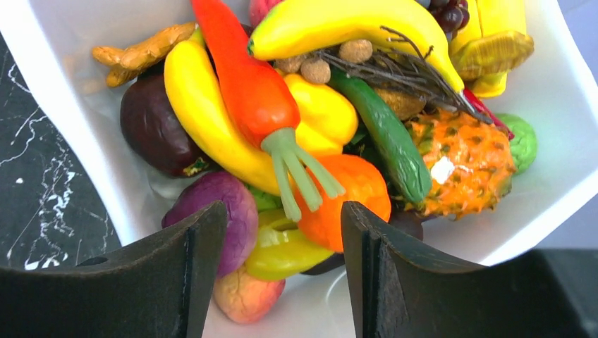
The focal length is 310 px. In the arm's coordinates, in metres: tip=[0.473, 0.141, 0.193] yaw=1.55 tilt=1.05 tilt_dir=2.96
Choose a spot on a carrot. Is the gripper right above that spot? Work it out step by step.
Carrot: pixel (247, 91)
Spot straight below the gripper: (258, 210)
Error right in the image ≈ -0.014 m
Error up in the image ≈ 0.069 m
Image right, in the arm's axes = (cos(yaw), sin(yaw)) = (cos(1.55), sin(1.55)) = (0.021, 1.000)
Image up, in the arm's axes = (-sin(yaw), cos(yaw)) = (-1.000, 0.021)
Move = error right × image right + error up × image up = -0.014 × (0.021, 1.000) + 0.069 × (-1.000, 0.021) = (-0.069, -0.013) m
Goal = tip + move = (0.473, 0.141) + (-0.069, -0.013) = (0.404, 0.128) m
Length of the move = √((-0.069)² + (-0.013)²) = 0.070 m
Lined up (within 0.02 m)? 0.070 ≥ 0.02, so no
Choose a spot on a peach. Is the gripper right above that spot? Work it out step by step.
Peach: pixel (243, 296)
Spot straight below the gripper: (258, 210)
Error right in the image ≈ -0.003 m
Error up in the image ≈ -0.068 m
Image right, in the arm's axes = (cos(yaw), sin(yaw)) = (cos(1.55), sin(1.55)) = (0.021, 1.000)
Image up, in the arm's axes = (-sin(yaw), cos(yaw)) = (-1.000, 0.021)
Move = error right × image right + error up × image up = -0.003 × (0.021, 1.000) + (-0.068) × (-1.000, 0.021) = (0.068, -0.004) m
Goal = tip + move = (0.473, 0.141) + (0.068, -0.004) = (0.541, 0.137) m
Length of the move = √(0.068² + (-0.004)²) = 0.068 m
Lined up (within 0.02 m)? 0.068 ≥ 0.02, so no
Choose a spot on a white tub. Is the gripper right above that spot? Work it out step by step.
White tub: pixel (63, 84)
Spot straight below the gripper: (258, 210)
Error right in the image ≈ -0.106 m
Error up in the image ≈ 0.061 m
Image right, in the arm's axes = (cos(yaw), sin(yaw)) = (cos(1.55), sin(1.55)) = (0.021, 1.000)
Image up, in the arm's axes = (-sin(yaw), cos(yaw)) = (-1.000, 0.021)
Move = error right × image right + error up × image up = -0.106 × (0.021, 1.000) + 0.061 × (-1.000, 0.021) = (-0.063, -0.105) m
Goal = tip + move = (0.473, 0.141) + (-0.063, -0.105) = (0.410, 0.036) m
Length of the move = √((-0.063)² + (-0.105)²) = 0.122 m
Lined up (within 0.02 m)? 0.122 ≥ 0.02, so no
